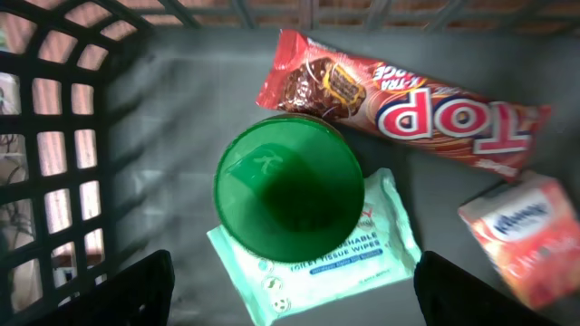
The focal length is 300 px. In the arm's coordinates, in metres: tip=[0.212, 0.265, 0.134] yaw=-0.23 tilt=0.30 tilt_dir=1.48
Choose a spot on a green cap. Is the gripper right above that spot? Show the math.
Green cap: at (288, 182)
Spot straight below the gripper: (293, 227)
Offset right in the picture ≈ -0.003 m
Offset up in the picture ≈ 0.021 m
Picture right, in the arm's axes = (cos(yaw), sin(yaw)) = (cos(-0.23), sin(-0.23)) = (0.974, -0.228)
Picture up, in the arm's axes = (-sin(yaw), cos(yaw)) = (0.228, 0.974)
Move = offset right × picture right + offset up × picture up = -0.003 × (0.974, -0.228) + 0.021 × (0.228, 0.974) = (0.002, 0.021) m
Goal = tip + move = (0.212, 0.265) + (0.002, 0.021) = (0.214, 0.286) m
Length of the move = √(0.002² + 0.021²) = 0.021 m
Lined up (within 0.02 m)? 0.021 ≥ 0.02, so no
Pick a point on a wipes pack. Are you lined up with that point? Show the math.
Wipes pack: at (283, 288)
Spot straight below the gripper: (293, 227)
Offset right in the picture ≈ -0.009 m
Offset up in the picture ≈ -0.069 m
Picture right, in the arm's axes = (cos(yaw), sin(yaw)) = (cos(-0.23), sin(-0.23)) = (0.974, -0.228)
Picture up, in the arm's axes = (-sin(yaw), cos(yaw)) = (0.228, 0.974)
Move = offset right × picture right + offset up × picture up = -0.009 × (0.974, -0.228) + (-0.069) × (0.228, 0.974) = (-0.024, -0.065) m
Goal = tip + move = (0.212, 0.265) + (-0.024, -0.065) = (0.188, 0.200) m
Length of the move = √((-0.024)² + (-0.065)²) = 0.069 m
Lined up (within 0.02 m)? 0.069 ≥ 0.02, so no
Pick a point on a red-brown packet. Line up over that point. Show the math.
Red-brown packet: at (333, 85)
Spot straight below the gripper: (293, 227)
Offset right in the picture ≈ 0.022 m
Offset up in the picture ≈ 0.069 m
Picture right, in the arm's axes = (cos(yaw), sin(yaw)) = (cos(-0.23), sin(-0.23)) = (0.974, -0.228)
Picture up, in the arm's axes = (-sin(yaw), cos(yaw)) = (0.228, 0.974)
Move = offset right × picture right + offset up × picture up = 0.022 × (0.974, -0.228) + 0.069 × (0.228, 0.974) = (0.037, 0.062) m
Goal = tip + move = (0.212, 0.265) + (0.037, 0.062) = (0.249, 0.327) m
Length of the move = √(0.037² + 0.062²) = 0.072 m
Lined up already (within 0.02 m)? 0.072 ≥ 0.02, so no
